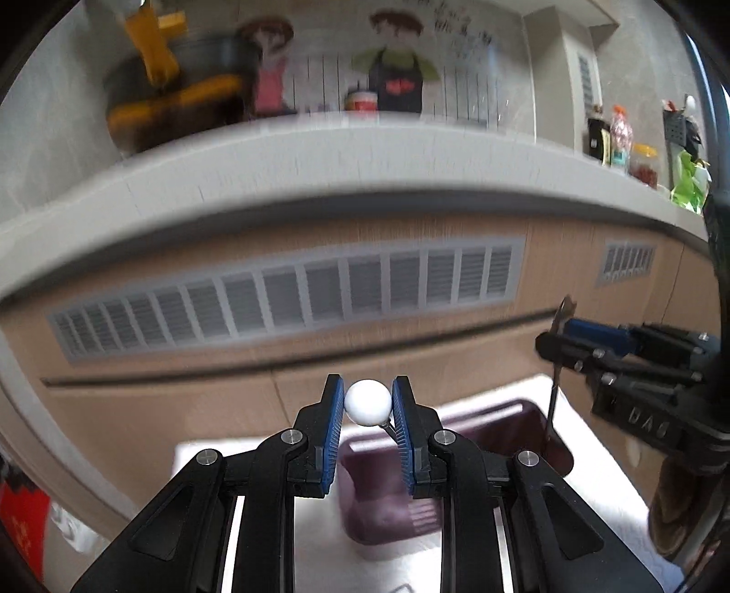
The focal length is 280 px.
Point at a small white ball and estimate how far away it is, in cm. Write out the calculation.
Position in the image: (368, 402)
Edges: (367, 379), (367, 426)
Apparent size = 426 - 379 = 47 px
Real size: about 2.0 cm
Depth = focal length * real size / apparent size = 280 * 2.0 / 47 = 11.9 cm
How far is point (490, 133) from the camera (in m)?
0.187
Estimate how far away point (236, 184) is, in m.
0.168
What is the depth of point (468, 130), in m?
0.183
